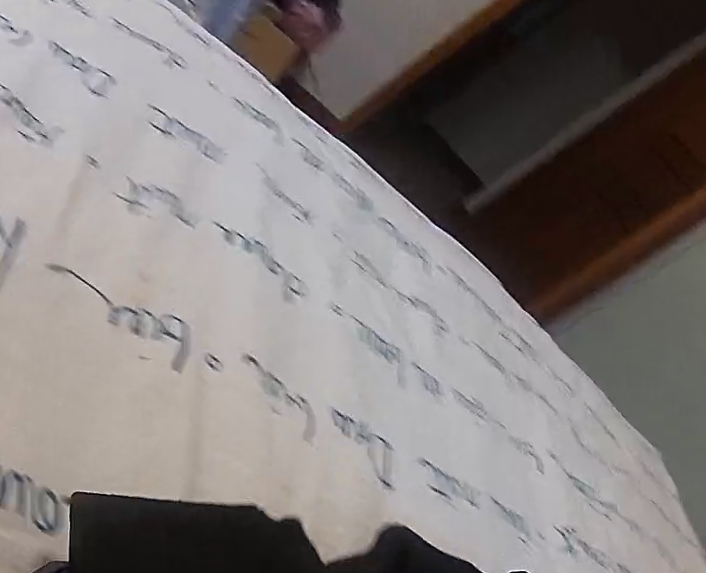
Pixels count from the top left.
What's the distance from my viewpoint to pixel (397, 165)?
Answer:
2.83 m
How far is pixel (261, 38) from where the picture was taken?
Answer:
1.84 m
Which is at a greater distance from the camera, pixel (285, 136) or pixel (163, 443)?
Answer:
pixel (285, 136)
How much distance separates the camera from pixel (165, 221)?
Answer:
0.24 m
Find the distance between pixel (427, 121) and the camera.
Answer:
3.79 m
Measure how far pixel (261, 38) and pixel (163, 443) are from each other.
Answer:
1.86 m
